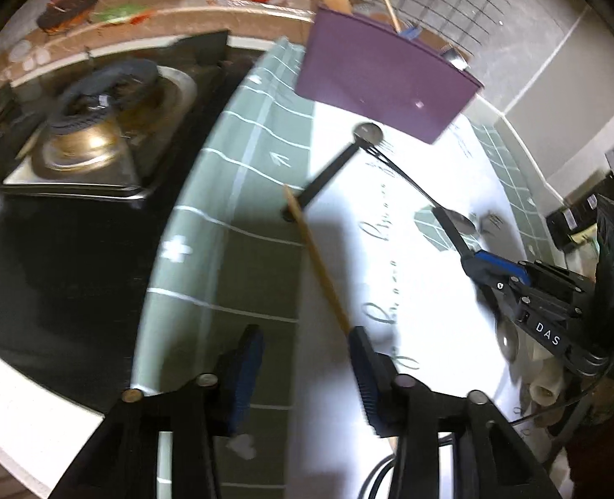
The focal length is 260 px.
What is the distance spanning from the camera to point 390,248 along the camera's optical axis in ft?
0.580

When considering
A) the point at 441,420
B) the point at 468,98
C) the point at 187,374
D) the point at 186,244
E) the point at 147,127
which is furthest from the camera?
the point at 468,98

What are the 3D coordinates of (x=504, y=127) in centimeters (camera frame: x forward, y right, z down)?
(35.8, 40.1, -25.7)

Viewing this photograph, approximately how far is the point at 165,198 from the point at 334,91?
0.192m

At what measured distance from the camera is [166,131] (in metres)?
0.158

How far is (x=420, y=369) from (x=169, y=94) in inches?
12.12

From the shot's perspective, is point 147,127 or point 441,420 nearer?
point 441,420

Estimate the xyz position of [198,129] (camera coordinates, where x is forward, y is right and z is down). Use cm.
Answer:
(17.2, -8.4, -9.5)

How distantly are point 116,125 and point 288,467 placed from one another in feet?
0.836

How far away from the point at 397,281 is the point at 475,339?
0.089 meters

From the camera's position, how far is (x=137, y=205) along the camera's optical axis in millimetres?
133

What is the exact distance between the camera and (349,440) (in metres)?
0.111

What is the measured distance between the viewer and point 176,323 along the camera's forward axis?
0.107m

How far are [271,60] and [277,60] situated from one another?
11 millimetres

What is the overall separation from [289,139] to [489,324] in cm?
23.4

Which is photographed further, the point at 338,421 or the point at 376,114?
the point at 376,114

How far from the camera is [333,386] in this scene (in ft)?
0.407

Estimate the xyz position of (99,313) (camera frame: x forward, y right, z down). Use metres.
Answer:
(0.101, -0.112, 0.032)

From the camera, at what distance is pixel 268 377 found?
4.61 inches

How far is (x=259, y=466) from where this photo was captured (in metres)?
0.093

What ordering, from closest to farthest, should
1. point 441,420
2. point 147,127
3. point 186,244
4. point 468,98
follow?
point 441,420 < point 186,244 < point 147,127 < point 468,98

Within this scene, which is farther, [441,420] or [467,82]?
[467,82]

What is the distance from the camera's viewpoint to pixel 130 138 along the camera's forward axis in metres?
0.152
